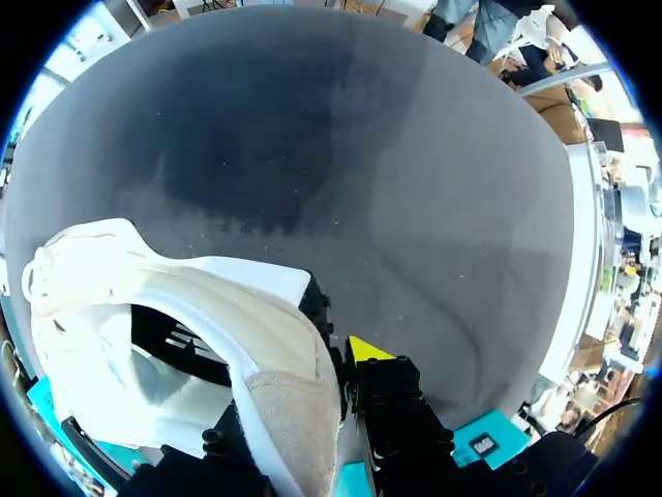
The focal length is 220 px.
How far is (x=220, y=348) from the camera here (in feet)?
0.206

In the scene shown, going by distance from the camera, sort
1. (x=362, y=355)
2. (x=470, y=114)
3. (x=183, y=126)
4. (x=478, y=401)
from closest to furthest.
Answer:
(x=362, y=355) < (x=183, y=126) < (x=470, y=114) < (x=478, y=401)

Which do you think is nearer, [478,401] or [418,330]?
[418,330]

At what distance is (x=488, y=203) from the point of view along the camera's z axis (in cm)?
20.3

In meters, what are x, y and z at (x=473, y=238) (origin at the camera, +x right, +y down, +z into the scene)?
(0.158, -0.016, 0.203)

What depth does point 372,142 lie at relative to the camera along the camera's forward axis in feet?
0.561

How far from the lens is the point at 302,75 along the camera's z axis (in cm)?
15.1

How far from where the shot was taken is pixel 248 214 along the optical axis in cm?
16.1

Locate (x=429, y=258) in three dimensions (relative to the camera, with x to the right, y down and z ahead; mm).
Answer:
(96, 5, 195)

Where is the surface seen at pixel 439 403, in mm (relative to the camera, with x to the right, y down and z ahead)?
(159, 217, 234)

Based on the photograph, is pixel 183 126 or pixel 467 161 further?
pixel 467 161

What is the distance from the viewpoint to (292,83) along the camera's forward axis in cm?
15.1

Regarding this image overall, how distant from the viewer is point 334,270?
179 millimetres

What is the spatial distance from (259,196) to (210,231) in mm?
49

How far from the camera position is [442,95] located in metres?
0.176

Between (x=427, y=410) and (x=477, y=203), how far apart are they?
0.728 ft

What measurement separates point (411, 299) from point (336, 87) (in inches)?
8.34

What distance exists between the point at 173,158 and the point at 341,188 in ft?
0.498

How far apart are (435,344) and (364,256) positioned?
13.8 centimetres

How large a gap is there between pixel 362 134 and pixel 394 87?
0.240ft

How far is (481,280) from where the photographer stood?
21.4 cm

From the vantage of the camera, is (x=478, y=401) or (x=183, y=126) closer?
(x=183, y=126)

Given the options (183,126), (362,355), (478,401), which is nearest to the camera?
(362,355)
